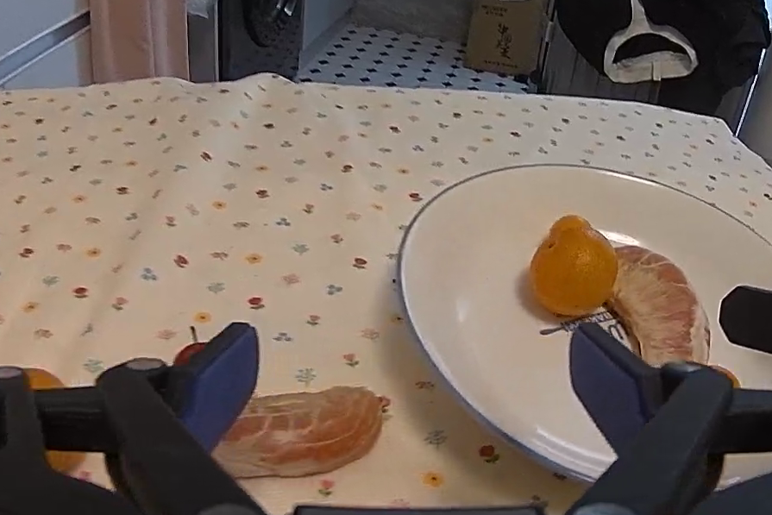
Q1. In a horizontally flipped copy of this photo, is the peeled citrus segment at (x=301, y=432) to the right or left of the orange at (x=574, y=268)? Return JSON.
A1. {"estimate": "right"}

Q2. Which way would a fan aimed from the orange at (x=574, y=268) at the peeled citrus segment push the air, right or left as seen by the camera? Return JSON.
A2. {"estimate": "left"}

